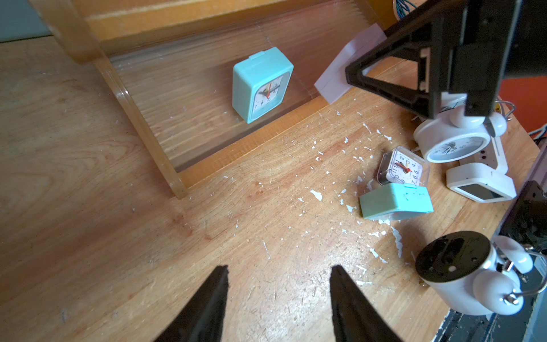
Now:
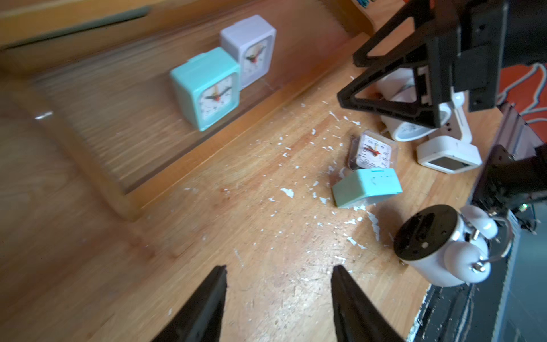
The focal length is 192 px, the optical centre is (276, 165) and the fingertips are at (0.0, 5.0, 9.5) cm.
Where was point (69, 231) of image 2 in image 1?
[123, 199]
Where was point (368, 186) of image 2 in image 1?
[401, 201]
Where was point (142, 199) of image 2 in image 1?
[190, 180]
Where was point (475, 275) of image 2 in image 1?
[506, 307]
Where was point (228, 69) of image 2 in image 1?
[283, 68]
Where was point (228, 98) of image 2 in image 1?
[274, 95]
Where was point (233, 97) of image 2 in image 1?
[278, 95]
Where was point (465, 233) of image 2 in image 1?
[497, 263]
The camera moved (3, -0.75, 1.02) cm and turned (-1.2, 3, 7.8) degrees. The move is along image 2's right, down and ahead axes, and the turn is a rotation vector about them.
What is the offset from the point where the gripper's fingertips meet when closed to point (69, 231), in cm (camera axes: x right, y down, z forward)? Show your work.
Match in image 1: (123, 199)
Lens distortion: small
With the camera's turn undone = (123, 199) rotated by (1.2, -3, -7.8) degrees = (113, 218)
Disparity in x = 113 − 69 = 44 px
Pixels from centre = 113 − 276 = -163 px
Depth = (focal length × move right − pixels from centre × move ahead) / disparity = (192 × 3 − (-163) × 1.02) / 44 = (576 − (-166.26)) / 44 = 742.26 / 44 = 16.9 cm
Right of the camera ≈ -18.2 cm
Down from the camera ≈ 5.5 cm
Offset = (right, down, depth) − fingertips = (-18.2, 5.5, 16.9) − (0.0, 5.0, 9.5) = (-18.2, 0.5, 7.4) cm
Between the fingers? no
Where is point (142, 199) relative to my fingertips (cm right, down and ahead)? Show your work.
Match in image 1: (190, 180)
Lens distortion: small
With the camera's turn undone = (190, 180) rotated by (1.2, -3, -7.8) degrees = (181, 189)
Disparity in x = 181 − 142 = 39 px
Pixels from centre = 181 − 276 = -95 px
Depth = (focal length × move right − pixels from centre × move ahead) / disparity = (192 × 3 − (-95) × 1.02) / 39 = (576 − (-96.9)) / 39 = 672.9 / 39 = 17.3 cm
Right of the camera ≈ -12.1 cm
Down from the camera ≈ 2.9 cm
Offset = (right, down, depth) − fingertips = (-12.1, 2.9, 17.3) − (0.0, 5.0, 9.5) = (-12.1, -2.1, 7.8) cm
Between the fingers? no
